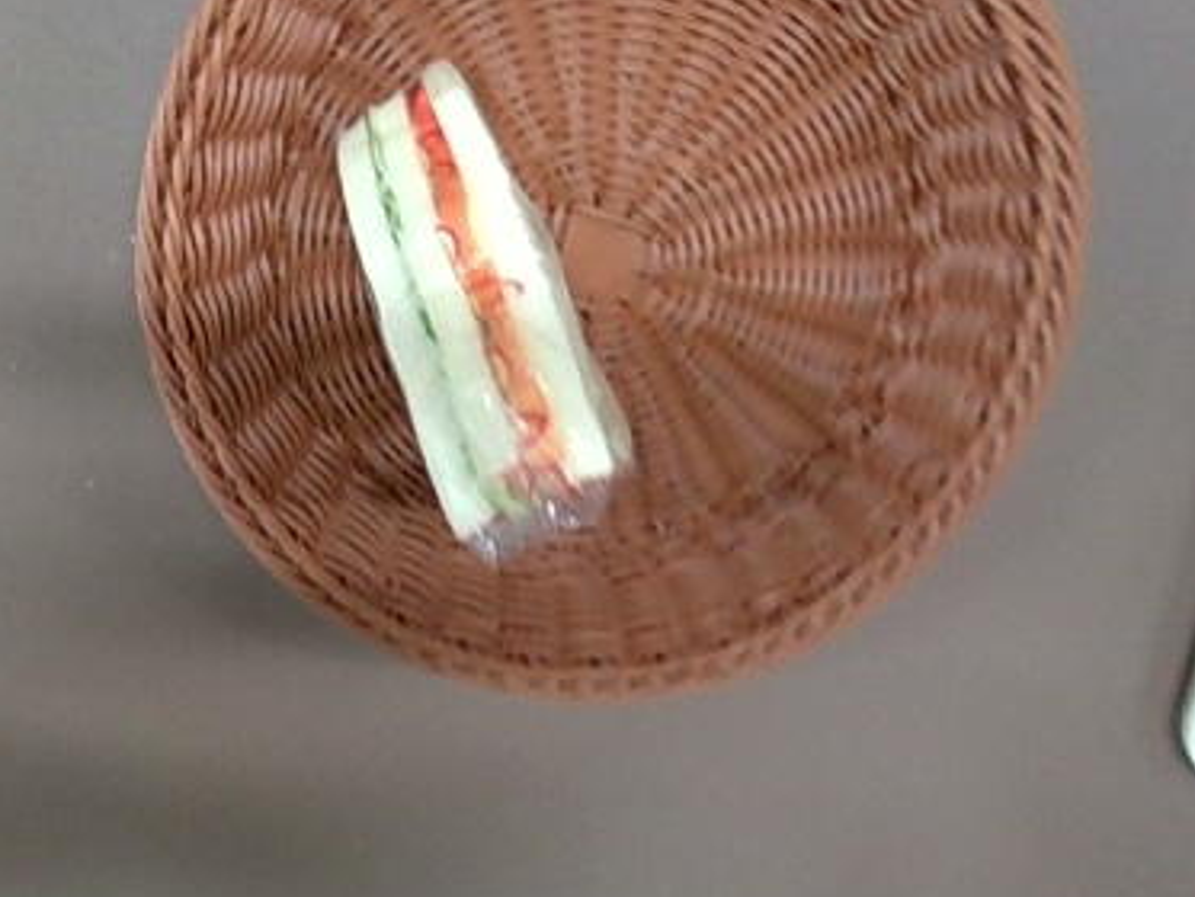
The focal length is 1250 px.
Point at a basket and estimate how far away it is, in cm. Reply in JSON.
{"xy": [844, 238], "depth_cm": 42.0}
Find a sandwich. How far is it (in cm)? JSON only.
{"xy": [475, 347], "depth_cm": 34.4}
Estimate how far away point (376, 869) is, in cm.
52.4
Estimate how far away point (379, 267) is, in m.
0.367
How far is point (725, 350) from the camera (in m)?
0.431
